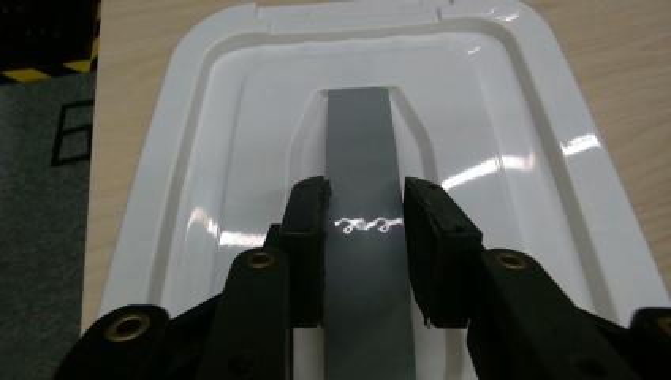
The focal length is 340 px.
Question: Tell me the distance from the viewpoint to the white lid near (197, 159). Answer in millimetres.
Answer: Around 186 millimetres.

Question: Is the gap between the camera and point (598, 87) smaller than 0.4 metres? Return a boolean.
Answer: true

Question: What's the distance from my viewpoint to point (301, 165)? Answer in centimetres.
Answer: It's about 17.3 centimetres away.

